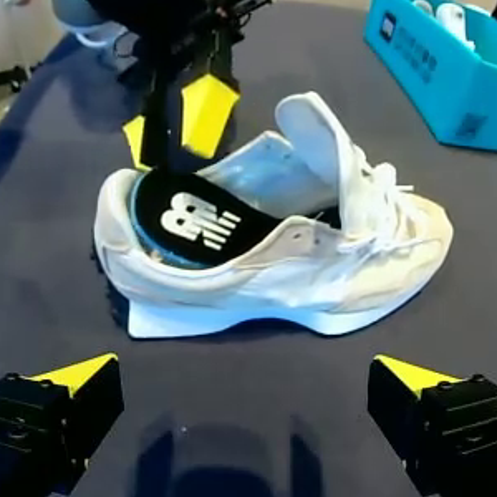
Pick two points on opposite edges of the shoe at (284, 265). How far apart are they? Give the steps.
True span: about 14.0 cm
Edges: (235, 153), (312, 329)
Apparent span = sqrt((312 - 235)^2 + (329 - 153)^2) = 192 px
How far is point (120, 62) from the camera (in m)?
0.508
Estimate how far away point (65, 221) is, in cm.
31.5
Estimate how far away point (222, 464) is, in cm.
20.3
